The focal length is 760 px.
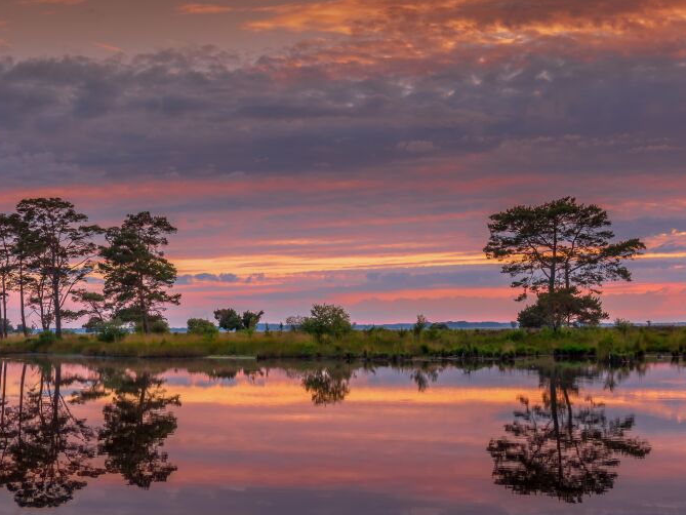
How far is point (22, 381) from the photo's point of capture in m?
36.4

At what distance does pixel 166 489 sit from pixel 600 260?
195 feet

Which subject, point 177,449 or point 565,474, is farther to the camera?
point 177,449

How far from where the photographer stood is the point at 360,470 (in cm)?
1384

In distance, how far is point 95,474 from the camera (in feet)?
44.9

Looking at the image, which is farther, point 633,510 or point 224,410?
point 224,410

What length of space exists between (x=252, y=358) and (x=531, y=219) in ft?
90.6

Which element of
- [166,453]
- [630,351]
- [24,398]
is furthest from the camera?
[630,351]

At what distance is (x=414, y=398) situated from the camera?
1008 inches

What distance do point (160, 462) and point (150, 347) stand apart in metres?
44.1

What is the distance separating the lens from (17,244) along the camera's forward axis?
77.6m

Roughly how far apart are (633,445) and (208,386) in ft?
65.9

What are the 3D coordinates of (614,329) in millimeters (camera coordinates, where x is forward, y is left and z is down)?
(59698, -21498, 5741)

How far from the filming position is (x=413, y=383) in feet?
105

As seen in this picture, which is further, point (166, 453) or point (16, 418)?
point (16, 418)

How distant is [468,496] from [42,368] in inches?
1584

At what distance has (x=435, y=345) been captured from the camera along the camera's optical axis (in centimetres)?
5092

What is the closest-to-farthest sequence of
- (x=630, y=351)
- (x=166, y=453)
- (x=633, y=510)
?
1. (x=633, y=510)
2. (x=166, y=453)
3. (x=630, y=351)

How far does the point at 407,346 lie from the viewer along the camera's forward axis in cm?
5063

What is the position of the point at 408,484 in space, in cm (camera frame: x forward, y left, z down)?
(1255, -110, 380)

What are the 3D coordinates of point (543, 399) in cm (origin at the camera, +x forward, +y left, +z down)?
(2440, -651, 461)

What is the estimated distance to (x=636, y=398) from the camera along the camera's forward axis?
2452 cm

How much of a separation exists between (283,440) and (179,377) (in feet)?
70.3
